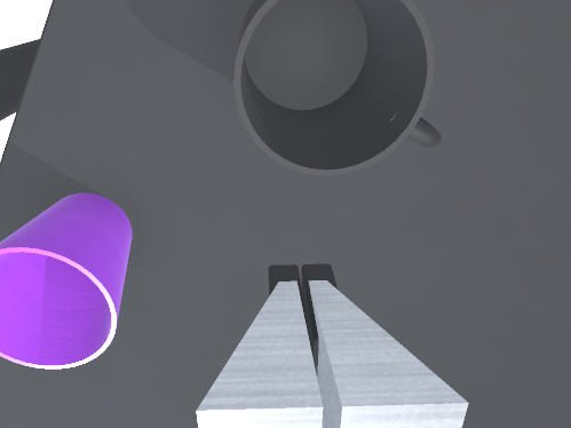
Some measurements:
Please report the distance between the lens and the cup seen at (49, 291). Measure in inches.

The cup seen at (49, 291) sits about 12.5 in away.

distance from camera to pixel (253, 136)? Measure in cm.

It's 20.2 cm away.

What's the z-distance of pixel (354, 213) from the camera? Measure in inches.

About 14.0 in from the camera.

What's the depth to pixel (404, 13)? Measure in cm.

The depth is 19.3 cm.

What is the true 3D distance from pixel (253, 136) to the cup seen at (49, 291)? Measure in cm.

~21.6 cm

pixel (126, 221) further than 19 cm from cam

Yes

